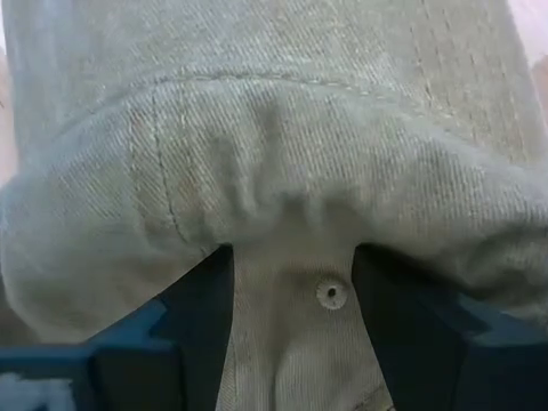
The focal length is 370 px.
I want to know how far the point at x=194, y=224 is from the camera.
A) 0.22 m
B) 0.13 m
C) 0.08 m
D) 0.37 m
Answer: C
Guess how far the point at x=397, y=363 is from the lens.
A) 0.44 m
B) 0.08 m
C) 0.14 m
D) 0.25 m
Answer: B
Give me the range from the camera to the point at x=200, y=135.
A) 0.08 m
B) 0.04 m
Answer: A
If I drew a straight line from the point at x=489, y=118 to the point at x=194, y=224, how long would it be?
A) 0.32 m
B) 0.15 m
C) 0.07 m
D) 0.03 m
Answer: C
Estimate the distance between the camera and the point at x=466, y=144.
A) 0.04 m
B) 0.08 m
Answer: B
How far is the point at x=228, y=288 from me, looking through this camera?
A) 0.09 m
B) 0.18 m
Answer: A
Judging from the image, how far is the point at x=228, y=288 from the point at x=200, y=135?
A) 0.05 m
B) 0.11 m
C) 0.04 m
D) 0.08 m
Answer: C
